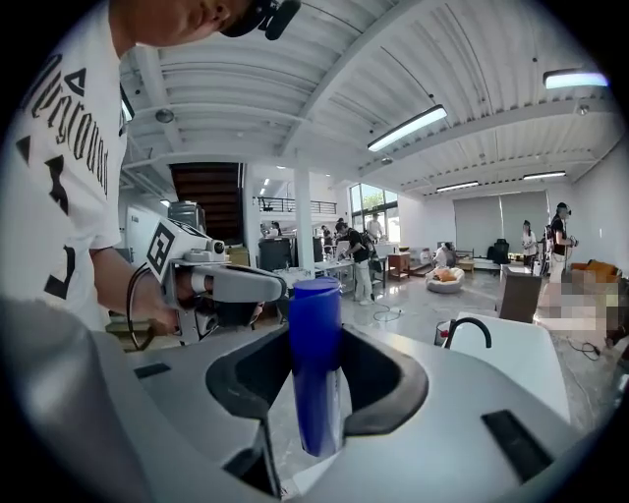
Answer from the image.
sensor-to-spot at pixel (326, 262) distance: 2.9 m
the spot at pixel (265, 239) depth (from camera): 2.6 m
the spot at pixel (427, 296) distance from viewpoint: 2.6 m
